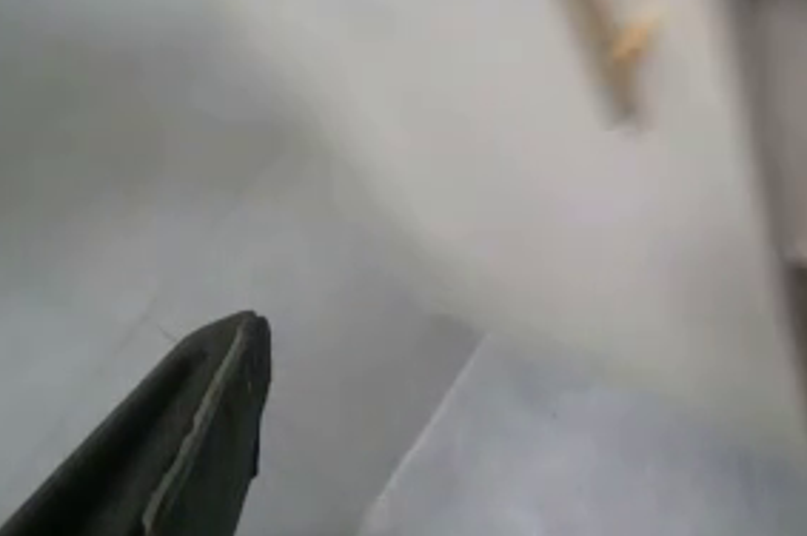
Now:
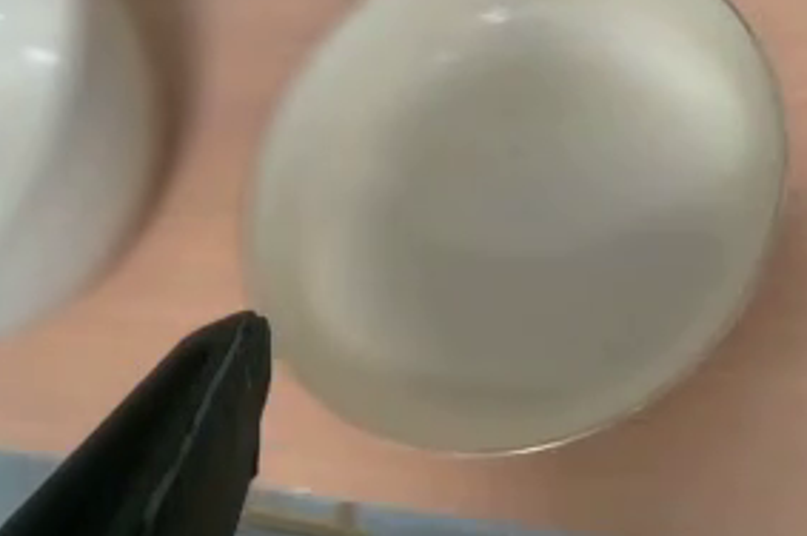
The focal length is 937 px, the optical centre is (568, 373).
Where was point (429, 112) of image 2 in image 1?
out of view
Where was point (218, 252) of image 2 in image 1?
out of view
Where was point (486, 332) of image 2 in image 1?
out of view
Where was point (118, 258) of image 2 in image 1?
out of view
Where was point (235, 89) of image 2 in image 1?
out of view
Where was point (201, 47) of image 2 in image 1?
out of view
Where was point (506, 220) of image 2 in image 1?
out of view
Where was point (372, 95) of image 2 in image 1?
out of view
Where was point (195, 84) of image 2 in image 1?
out of view
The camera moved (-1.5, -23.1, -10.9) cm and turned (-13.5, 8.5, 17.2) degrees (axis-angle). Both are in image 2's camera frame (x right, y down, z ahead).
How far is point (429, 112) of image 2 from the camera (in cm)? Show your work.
Same point in image 1: out of view, so can't triangulate
Estimated depth ≈ 28.8 cm
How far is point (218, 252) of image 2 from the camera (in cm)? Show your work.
Same point in image 1: out of view, so can't triangulate
Estimated depth ≈ 29.9 cm
